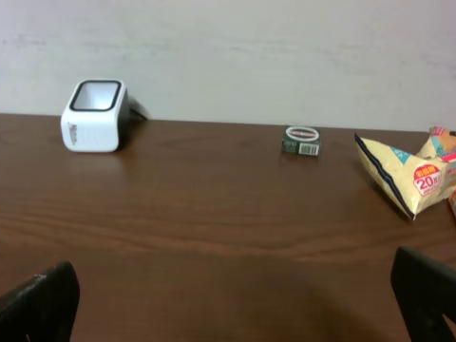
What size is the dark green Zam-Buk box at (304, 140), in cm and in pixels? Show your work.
Physical size ≈ 6.0 cm
Edge pixels: (283, 138), (320, 142)
Apparent size = √((320 − 283)² + (142 − 138)²) = 37 px
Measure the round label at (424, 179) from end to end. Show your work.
Physical size ≈ 3.5 cm
Edge pixels: (415, 186), (439, 170)
Apparent size = √((439 − 415)² + (186 − 170)²) = 29 px
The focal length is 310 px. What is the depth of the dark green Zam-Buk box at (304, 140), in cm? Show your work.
Distance from the camera = focal length × physical size ÷ apparent size = 310 × 6.0 ÷ 37 = 50.3 cm
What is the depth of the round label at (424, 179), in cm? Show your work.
Distance from the camera = focal length × physical size ÷ apparent size = 310 × 3.5 ÷ 29 = 37.4 cm
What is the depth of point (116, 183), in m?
0.428
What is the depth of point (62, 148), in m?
0.511
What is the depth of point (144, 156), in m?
0.496
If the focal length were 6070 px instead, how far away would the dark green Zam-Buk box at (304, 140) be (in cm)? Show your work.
Distance from the camera = focal length × physical size ÷ apparent size = 6070 × 6.0 ÷ 37 = 984.3 cm
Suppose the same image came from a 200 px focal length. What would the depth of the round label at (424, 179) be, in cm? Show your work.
Distance from the camera = focal length × physical size ÷ apparent size = 200 × 3.5 ÷ 29 = 24.1 cm
